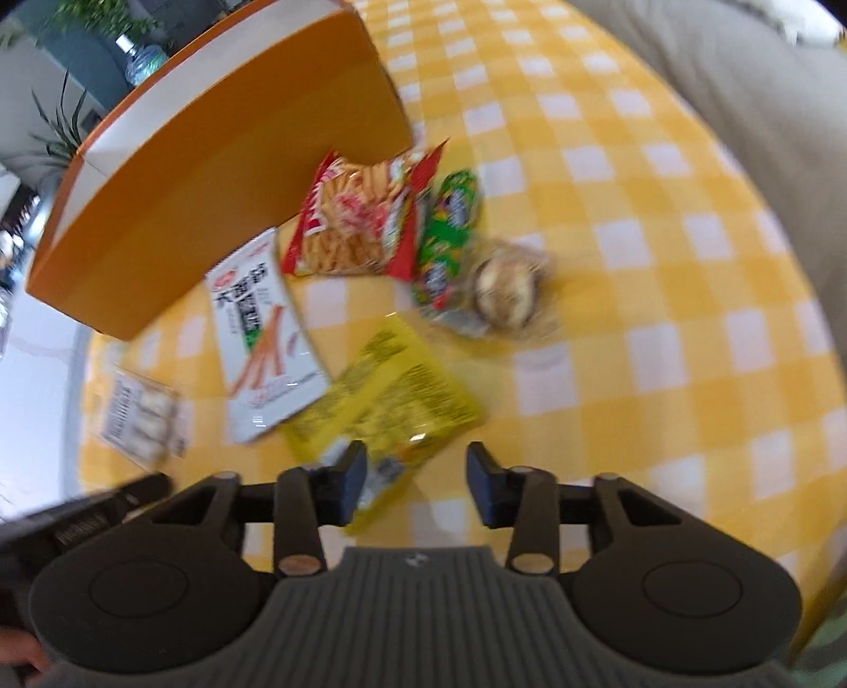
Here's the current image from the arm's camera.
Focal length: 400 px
Robot gripper fingers open to 40mm: is the green packet at (x=448, y=233) too wide to fit between them? Reply YES or NO.
=> NO
Answer right or left: where is the orange-rimmed box at (x=210, y=154) relative to the red stick-snack bag at (x=360, y=213) in the photo?
=> Left
Relative to the green packet at (x=448, y=233), is the orange-rimmed box at (x=210, y=154) on the left or the right in the image?
=> Left
Please say whether the orange-rimmed box at (x=210, y=154) appears left or right of the yellow packet at (x=395, y=400) in the photo.
=> Left
The red stick-snack bag at (x=360, y=213) stays where it is. Does the yellow packet at (x=395, y=400) need to move up or down in the image to get there?
=> Up
